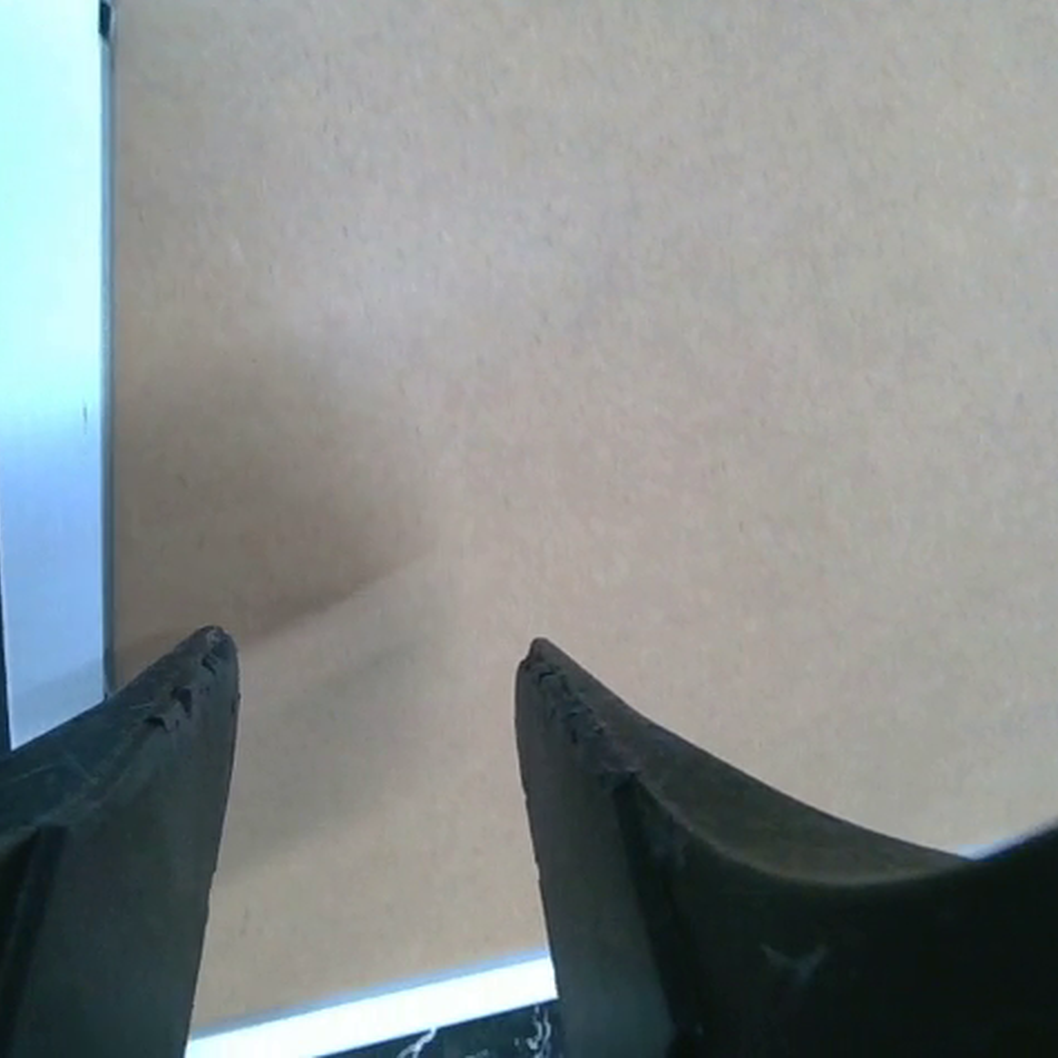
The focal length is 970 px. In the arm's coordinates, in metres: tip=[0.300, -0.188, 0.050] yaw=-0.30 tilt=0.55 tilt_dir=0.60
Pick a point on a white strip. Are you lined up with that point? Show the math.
White strip: at (41, 116)
Going straight down, the gripper lands at: (324, 575)
Gap right in the image ≈ -0.037 m
Gap up in the image ≈ 0.074 m
Image right, in the arm's axes = (cos(yaw), sin(yaw)) = (cos(-0.30), sin(-0.30)) = (0.955, -0.296)
Image up, in the arm's axes = (-sin(yaw), cos(yaw)) = (0.296, 0.955)
Move = gap right * image right + gap up * image up = -0.037 * (0.955, -0.296) + 0.074 * (0.296, 0.955) = (-0.013, 0.082) m
New position = tip + move = (0.300, -0.188) + (-0.013, 0.082) = (0.287, -0.106) m
Distance to move = sqrt((-0.013)^2 + 0.082^2) = 0.083 m
Lined up (within 0.02 m)? 0.083 >= 0.02, so no
